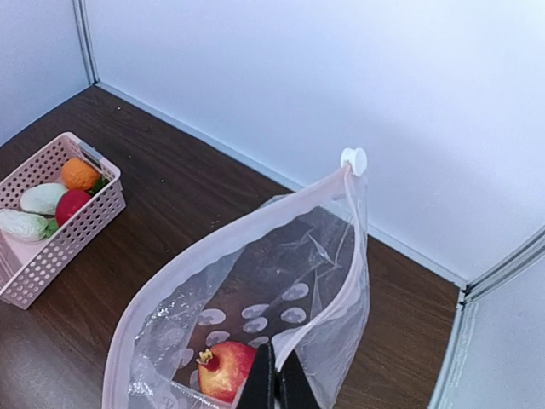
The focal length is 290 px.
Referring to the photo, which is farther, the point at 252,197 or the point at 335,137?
the point at 252,197

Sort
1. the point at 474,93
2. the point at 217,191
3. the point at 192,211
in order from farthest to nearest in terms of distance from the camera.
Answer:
1. the point at 217,191
2. the point at 192,211
3. the point at 474,93

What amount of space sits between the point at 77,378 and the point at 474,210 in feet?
2.173

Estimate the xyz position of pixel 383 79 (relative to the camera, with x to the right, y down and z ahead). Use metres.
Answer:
(0.152, -0.175, 0.366)

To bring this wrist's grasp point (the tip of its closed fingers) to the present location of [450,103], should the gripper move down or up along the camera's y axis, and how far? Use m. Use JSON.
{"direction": "up", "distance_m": 0.191}

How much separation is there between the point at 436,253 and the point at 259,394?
1.745 feet

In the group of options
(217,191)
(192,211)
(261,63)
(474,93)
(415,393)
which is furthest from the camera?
(217,191)

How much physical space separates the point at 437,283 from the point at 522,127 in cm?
32.7

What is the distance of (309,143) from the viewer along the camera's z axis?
50.5cm

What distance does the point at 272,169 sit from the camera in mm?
591

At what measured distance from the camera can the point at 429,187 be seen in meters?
0.427

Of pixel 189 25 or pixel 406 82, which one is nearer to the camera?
pixel 406 82

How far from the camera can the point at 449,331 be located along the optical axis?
42.3 cm

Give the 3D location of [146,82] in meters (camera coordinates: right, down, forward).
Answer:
(-0.326, -0.302, 0.633)

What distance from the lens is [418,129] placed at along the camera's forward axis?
0.383 meters

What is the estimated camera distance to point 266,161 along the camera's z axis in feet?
1.928

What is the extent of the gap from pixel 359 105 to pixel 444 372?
471mm

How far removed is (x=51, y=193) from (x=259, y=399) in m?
0.534

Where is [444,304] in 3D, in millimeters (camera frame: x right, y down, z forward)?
(314, 191, 456)

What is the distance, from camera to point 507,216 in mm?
367

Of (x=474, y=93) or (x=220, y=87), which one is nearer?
(x=474, y=93)

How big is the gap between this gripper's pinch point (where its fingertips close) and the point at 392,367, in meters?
0.392

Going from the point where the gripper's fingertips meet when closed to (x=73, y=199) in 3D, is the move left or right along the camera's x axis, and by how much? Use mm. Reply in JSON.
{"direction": "left", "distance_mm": 330}

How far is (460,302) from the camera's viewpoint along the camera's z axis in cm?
46.7

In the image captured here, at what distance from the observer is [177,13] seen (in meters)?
0.464

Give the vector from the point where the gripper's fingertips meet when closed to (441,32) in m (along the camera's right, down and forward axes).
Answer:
(0.208, -0.271, 0.190)

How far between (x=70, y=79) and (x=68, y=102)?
0.344ft
